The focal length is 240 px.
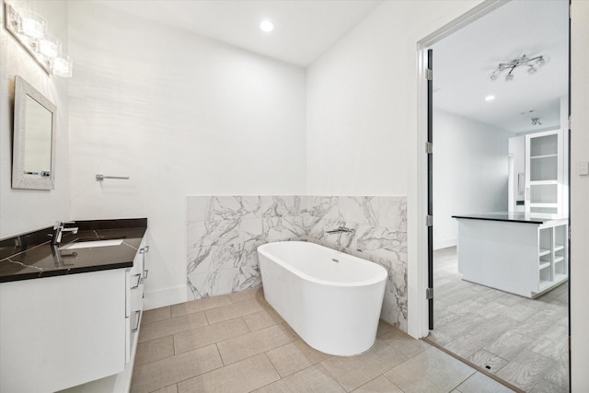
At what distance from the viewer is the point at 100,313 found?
1.14m

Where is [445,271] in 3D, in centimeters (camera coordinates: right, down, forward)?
(235, 117, 365)

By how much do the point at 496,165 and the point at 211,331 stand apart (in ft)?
24.0

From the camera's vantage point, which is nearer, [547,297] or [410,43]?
[410,43]

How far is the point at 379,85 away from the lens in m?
2.31

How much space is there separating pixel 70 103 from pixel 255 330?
8.86ft

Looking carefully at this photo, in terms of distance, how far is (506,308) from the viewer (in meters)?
2.47

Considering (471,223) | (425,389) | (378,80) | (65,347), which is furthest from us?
(471,223)

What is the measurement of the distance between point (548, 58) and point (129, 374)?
5.42 metres

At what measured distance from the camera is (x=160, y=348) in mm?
1837

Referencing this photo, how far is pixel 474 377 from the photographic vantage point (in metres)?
1.54

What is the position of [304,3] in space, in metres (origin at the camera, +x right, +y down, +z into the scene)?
(0.09, -1.89, 2.30)

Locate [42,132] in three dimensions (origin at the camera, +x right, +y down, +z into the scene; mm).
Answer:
(-1779, -455, 1661)

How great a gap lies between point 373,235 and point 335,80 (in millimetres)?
1928

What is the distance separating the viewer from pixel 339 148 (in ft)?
9.43

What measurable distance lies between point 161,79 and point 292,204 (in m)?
2.13

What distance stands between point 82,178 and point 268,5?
8.01 ft

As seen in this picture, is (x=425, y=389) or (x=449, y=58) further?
(x=449, y=58)

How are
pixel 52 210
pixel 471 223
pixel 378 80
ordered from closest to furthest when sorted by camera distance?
pixel 52 210 < pixel 378 80 < pixel 471 223

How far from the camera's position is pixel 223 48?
113 inches

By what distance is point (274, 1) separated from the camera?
227 cm

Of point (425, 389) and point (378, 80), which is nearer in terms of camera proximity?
point (425, 389)

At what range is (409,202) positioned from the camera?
2.02 m
